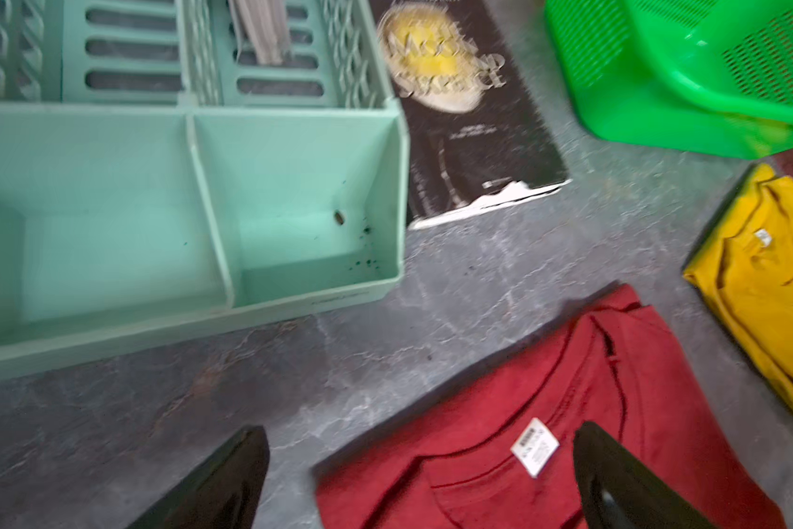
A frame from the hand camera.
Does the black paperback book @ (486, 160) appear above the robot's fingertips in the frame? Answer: Yes.
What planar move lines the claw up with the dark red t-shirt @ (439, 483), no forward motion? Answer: Right 1.1 centimeters, down 9.8 centimeters.
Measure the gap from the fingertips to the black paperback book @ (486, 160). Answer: ~20.6 centimeters.
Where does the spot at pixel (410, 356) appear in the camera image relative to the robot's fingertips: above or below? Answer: Above.
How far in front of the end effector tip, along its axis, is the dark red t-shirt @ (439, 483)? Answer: ~4.3 centimeters.
